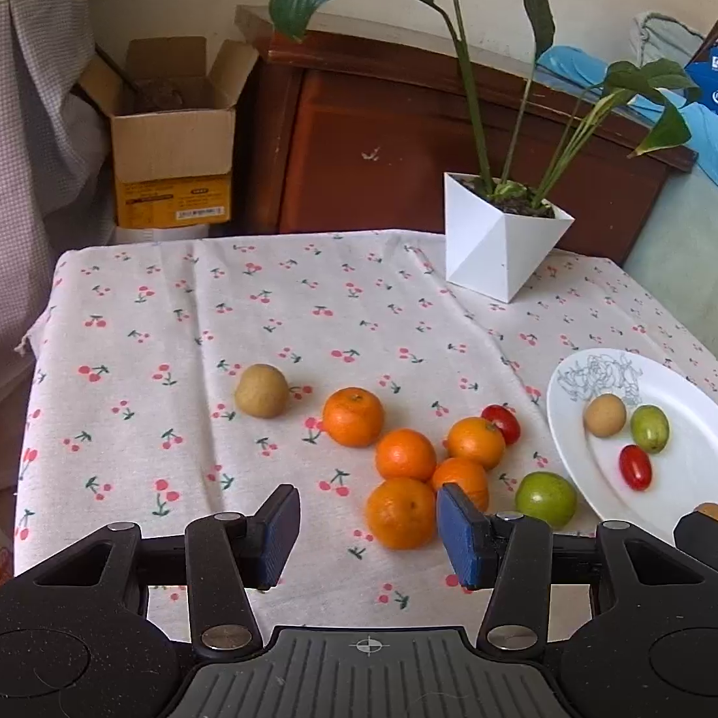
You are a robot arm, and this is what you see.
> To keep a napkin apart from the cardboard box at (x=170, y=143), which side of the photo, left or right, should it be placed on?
right
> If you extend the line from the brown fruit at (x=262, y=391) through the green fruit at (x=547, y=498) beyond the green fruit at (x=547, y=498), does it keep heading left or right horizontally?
right
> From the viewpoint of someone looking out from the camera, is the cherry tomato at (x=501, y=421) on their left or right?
right
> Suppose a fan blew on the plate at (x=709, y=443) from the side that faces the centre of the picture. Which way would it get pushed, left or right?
right
